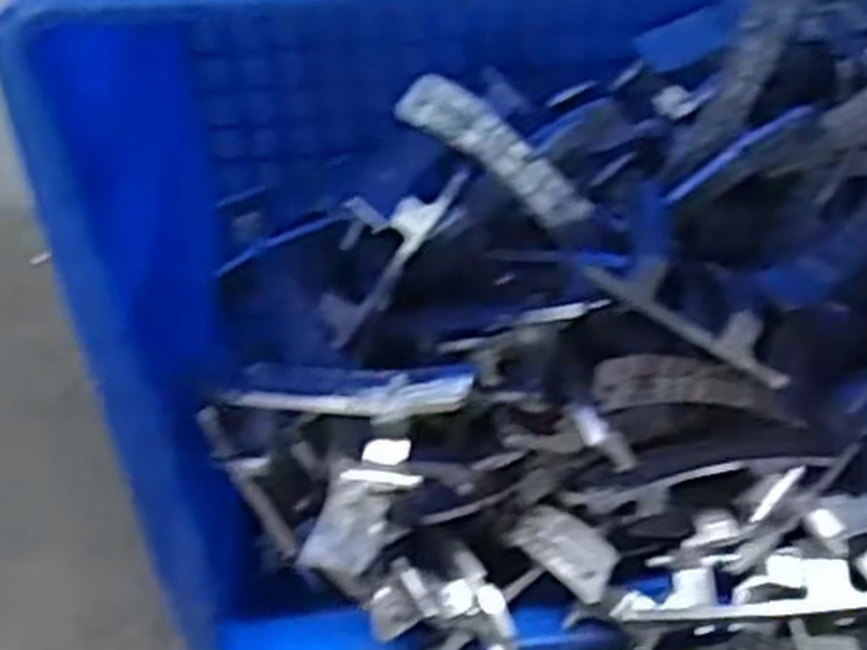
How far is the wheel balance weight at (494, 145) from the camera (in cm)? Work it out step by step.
Edges: (410, 85), (588, 220)
Real size: about 13.2 cm
Size in pixels = sqrt((588 - 410)^2 + (220 - 85)^2) = 223 px
Focal length: about 1090 px
Distance from the camera = focal length * real size / size in pixels = 1090 * 13.2 / 223 = 64.5 cm
